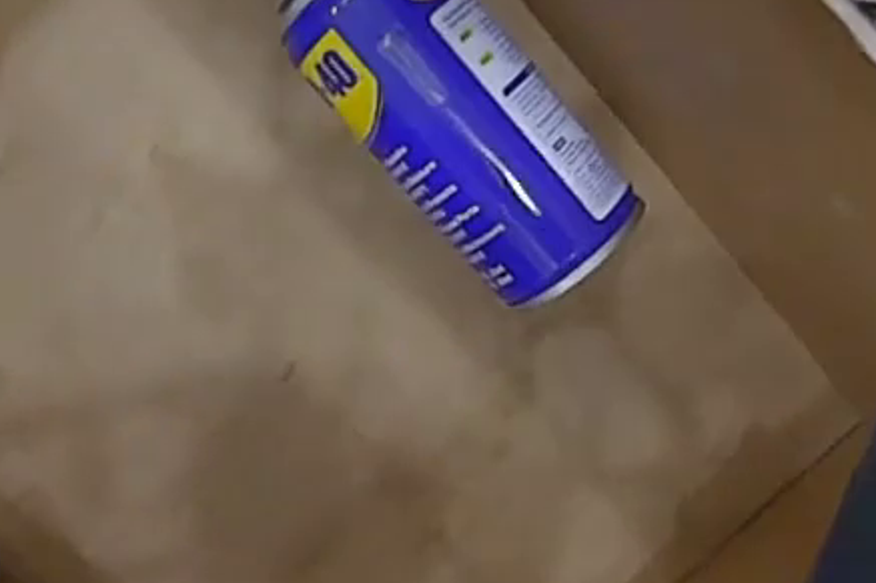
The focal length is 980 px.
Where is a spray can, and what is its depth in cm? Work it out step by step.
Location: (444, 123)
Edge pixels: (364, 146), (504, 25)
Apparent span = sqrt((504 - 364)^2 + (146 - 25)^2) = 185 px
Physical span ≈ 4.5 cm
Depth = focal length * physical span / apparent span = 980 * 4.5 / 185 = 23.8 cm
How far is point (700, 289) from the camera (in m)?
0.286
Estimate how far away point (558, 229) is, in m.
0.237
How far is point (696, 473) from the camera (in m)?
0.295
